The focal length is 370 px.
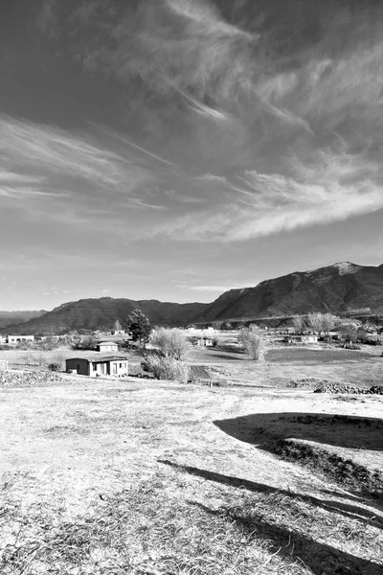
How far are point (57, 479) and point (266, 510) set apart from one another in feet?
14.9

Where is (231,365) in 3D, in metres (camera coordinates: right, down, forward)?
(6.68, 13.12, 62.56)

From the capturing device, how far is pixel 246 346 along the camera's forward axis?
243 feet

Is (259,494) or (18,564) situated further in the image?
(259,494)

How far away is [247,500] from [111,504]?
8.56 ft

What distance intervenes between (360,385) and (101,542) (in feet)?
153

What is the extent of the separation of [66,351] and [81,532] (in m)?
75.4

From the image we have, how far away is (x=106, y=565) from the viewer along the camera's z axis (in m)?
4.84

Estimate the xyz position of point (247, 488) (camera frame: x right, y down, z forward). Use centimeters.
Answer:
(123, 439, 814)

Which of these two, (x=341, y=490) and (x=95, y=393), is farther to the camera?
(x=95, y=393)

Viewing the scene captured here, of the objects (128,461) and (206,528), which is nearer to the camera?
(206,528)

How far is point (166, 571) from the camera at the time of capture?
15.6ft

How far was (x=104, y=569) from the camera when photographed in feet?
15.6

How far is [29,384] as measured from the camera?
27609 mm

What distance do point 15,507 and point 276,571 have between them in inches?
179

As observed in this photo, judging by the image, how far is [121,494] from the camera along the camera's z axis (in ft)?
24.5

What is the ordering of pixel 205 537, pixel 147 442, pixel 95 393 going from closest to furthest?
pixel 205 537
pixel 147 442
pixel 95 393

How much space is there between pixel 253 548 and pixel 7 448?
8.28 metres

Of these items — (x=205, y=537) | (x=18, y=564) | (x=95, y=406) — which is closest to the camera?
(x=18, y=564)

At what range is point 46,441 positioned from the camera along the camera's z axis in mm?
11891

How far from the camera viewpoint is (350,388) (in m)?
32.7

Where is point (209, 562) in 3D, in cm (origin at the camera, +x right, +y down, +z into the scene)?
(24, 368, 499)

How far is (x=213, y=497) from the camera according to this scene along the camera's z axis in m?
7.46
